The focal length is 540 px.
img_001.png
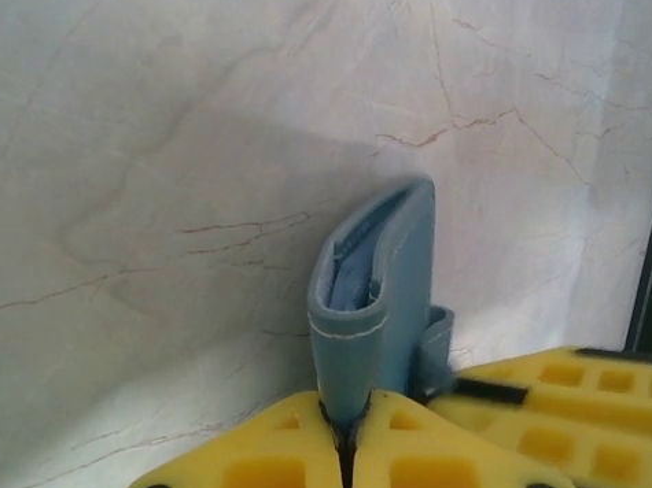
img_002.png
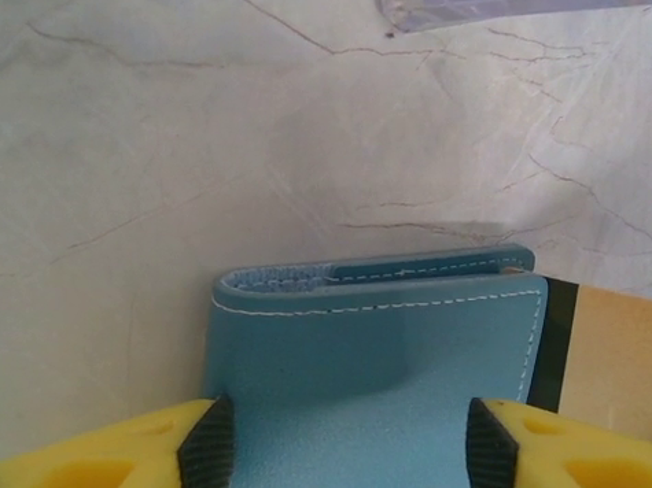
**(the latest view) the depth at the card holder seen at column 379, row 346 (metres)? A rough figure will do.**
About 0.10 m

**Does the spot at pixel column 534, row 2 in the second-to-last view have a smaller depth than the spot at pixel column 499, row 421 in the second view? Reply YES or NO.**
NO

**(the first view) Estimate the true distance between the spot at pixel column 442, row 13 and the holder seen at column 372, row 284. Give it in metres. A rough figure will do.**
About 0.08 m

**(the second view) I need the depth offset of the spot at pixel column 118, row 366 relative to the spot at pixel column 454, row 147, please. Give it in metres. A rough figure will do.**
About -0.02 m

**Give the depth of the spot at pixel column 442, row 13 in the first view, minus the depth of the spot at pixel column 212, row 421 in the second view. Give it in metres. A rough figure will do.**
0.05 m

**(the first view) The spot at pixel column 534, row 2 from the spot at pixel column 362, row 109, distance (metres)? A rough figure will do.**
About 0.08 m

